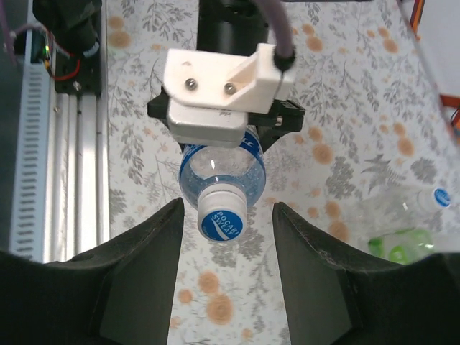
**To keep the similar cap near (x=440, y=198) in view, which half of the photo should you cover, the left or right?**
Left

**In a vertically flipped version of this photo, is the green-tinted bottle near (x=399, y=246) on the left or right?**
Right

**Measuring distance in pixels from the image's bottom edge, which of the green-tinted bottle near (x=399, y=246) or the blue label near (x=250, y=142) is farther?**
The blue label

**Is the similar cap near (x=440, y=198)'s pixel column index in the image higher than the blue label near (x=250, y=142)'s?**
Yes

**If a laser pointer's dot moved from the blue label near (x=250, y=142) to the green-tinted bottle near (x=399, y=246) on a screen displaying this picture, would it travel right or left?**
Right

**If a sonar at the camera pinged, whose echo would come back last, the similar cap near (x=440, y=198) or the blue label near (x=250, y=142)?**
The similar cap

